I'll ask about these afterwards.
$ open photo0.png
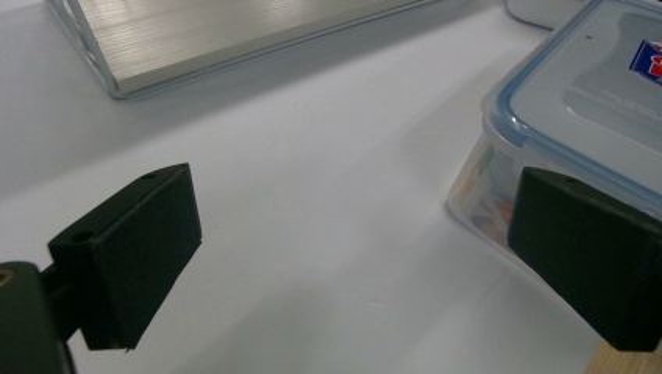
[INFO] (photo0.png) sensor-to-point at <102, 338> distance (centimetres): 6
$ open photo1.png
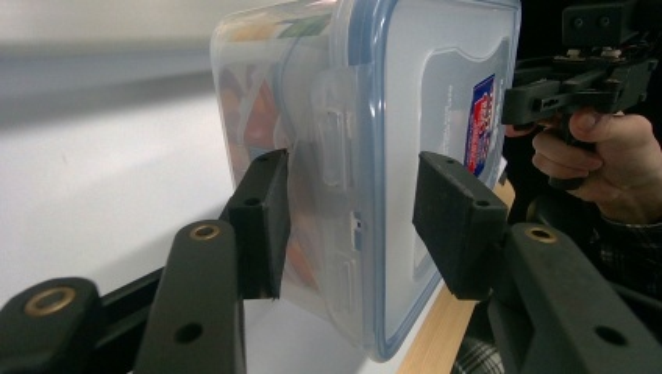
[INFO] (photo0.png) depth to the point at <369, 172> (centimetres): 19
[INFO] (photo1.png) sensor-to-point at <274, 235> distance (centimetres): 9
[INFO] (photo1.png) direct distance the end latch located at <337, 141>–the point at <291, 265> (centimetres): 7
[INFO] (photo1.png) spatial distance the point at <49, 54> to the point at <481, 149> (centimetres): 25
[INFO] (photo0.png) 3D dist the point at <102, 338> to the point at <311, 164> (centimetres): 14
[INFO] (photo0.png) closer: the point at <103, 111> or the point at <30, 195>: point at <30, 195>
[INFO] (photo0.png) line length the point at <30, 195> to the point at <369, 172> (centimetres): 17
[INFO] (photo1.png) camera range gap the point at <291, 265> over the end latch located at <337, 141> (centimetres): 5
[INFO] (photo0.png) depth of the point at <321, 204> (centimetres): 17
